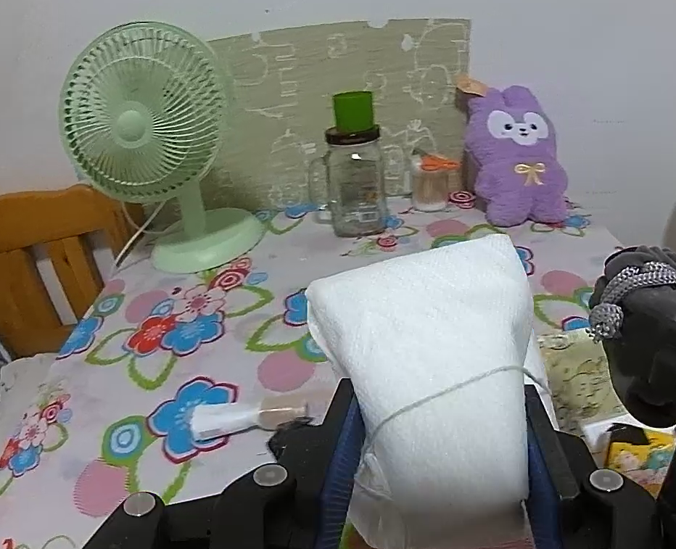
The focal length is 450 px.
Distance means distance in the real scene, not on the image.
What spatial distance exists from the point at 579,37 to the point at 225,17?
21.81 inches

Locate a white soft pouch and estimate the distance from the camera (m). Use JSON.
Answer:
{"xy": [430, 352], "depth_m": 0.106}

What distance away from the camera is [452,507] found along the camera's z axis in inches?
3.46

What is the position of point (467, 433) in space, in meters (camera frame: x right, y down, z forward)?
(0.028, 0.036, 0.092)

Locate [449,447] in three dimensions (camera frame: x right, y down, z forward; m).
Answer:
(0.023, 0.038, 0.091)

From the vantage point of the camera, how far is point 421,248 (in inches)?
21.59

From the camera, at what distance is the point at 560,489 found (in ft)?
0.216

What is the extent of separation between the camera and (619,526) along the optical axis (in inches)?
2.09

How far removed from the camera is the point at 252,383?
38.1 centimetres

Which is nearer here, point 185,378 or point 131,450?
point 131,450

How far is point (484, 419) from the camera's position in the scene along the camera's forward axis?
0.093 m

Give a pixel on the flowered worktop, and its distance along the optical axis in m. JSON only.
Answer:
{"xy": [176, 352], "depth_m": 0.434}

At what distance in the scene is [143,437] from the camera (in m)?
0.337

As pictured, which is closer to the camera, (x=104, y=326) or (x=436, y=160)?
(x=104, y=326)

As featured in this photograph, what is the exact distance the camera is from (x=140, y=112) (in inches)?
16.83

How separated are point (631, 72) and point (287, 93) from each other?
577 millimetres

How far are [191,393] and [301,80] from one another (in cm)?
47.1

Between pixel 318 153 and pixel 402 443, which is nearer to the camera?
pixel 402 443

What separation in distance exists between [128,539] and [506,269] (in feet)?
0.382
